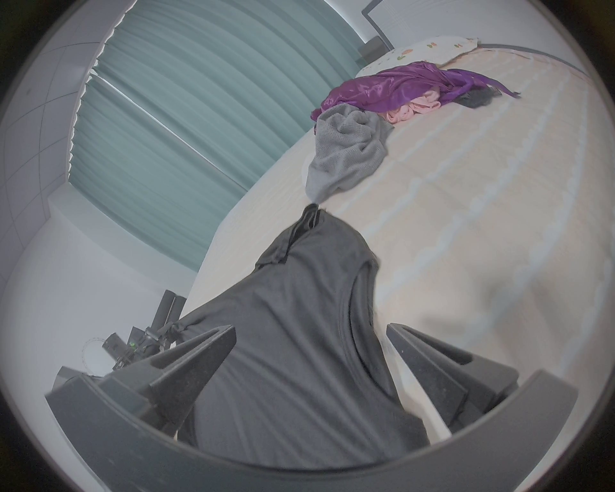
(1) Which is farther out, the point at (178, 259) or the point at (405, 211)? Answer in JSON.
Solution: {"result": "point at (178, 259)"}
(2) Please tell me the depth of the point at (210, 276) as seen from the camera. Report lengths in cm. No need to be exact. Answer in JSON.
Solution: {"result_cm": 67}
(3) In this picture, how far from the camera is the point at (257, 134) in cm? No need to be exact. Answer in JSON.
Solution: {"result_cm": 122}
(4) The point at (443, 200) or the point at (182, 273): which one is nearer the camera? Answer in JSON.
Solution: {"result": "point at (443, 200)"}
